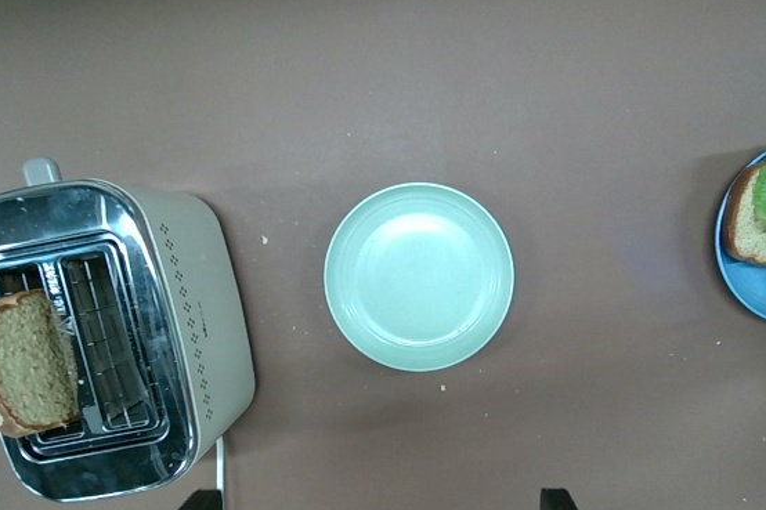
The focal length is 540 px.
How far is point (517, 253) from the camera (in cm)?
58.4
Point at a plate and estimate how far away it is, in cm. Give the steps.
Pixel: (418, 263)
Edge pixels: (352, 210), (485, 343)
Apparent span = √((485 − 352)² + (343 − 210)²) = 188 px
Real span ≈ 19.9 cm
Distance from the camera = focal length × real span ÷ apparent span = 540 × 19.9 ÷ 188 = 57.2 cm
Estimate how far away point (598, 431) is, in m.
0.610
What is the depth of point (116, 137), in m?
0.567
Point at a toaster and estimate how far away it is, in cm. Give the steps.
Pixel: (132, 264)
Edge pixels: (79, 181), (147, 490)
Apparent span = √((147 − 79)² + (490 − 181)²) = 316 px
Real span ≈ 24.6 cm
Distance from the camera = focal length × real span ÷ apparent span = 540 × 24.6 ÷ 316 = 42.0 cm
